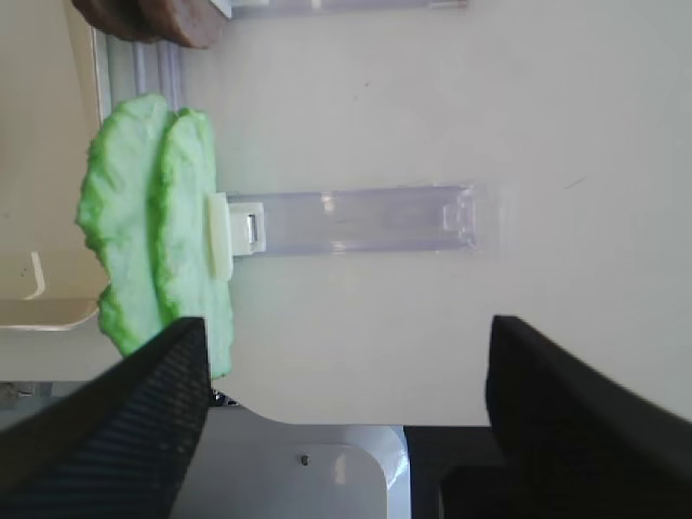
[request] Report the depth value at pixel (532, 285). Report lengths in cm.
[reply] 27.9 cm.
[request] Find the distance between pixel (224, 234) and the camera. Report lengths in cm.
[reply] 24.0 cm.
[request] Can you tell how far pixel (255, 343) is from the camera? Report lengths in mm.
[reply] 293 mm.
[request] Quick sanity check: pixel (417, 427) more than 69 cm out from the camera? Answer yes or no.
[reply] No.
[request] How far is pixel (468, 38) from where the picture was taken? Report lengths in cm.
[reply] 26.7 cm.
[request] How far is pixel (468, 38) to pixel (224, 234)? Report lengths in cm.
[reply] 15.5 cm.
